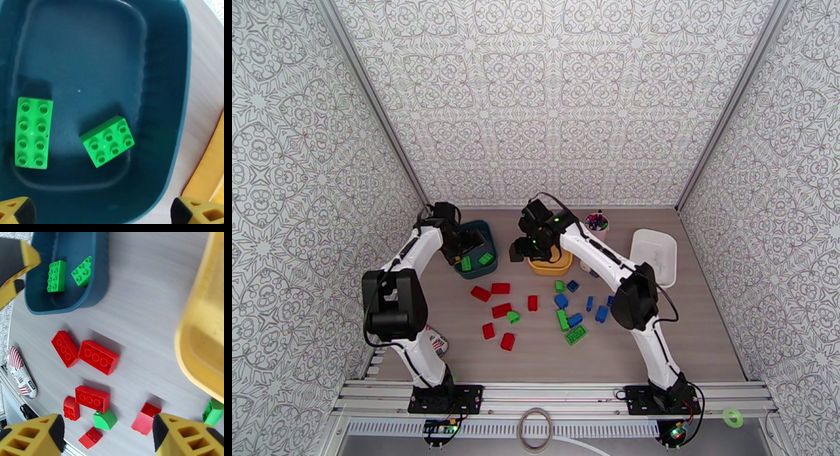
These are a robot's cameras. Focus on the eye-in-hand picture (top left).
On which side, left or right, of the fingers is the long green brick near column 33, row 132? Left.
Q: how far are the fingertips from the short green brick near column 108, row 141 (centimeters)? Around 9.0cm.
Distance the end effector must still advance to come level with the long green brick near column 33, row 132 (centimeters)? Around 7.1cm.
Along the gripper frame's vertical axis, how far is the long green brick near column 33, row 132 from where the gripper points (centimeters)? Up: 1.1cm.
